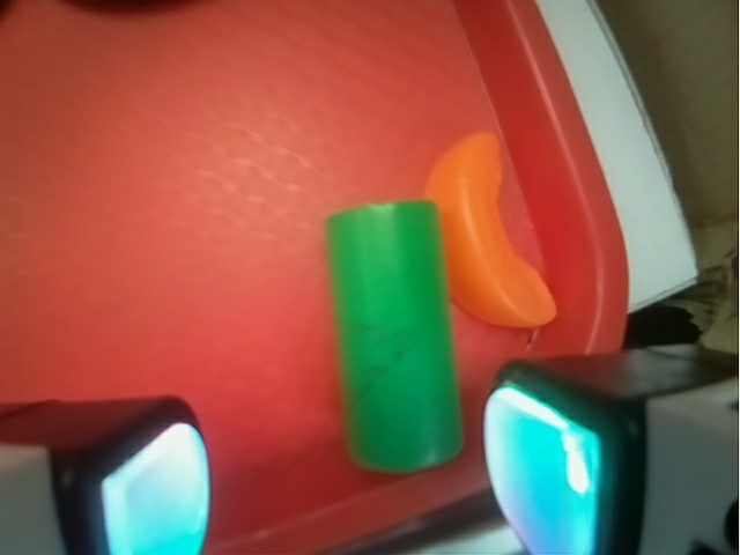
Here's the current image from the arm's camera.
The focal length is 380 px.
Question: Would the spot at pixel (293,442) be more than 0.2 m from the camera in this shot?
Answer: nope

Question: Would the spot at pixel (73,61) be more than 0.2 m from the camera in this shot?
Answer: nope

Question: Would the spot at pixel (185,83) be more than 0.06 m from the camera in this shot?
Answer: yep

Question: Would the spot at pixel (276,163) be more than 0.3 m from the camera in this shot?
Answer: nope

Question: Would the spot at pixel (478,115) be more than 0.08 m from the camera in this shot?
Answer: yep

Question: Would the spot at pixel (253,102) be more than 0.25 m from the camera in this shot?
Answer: nope

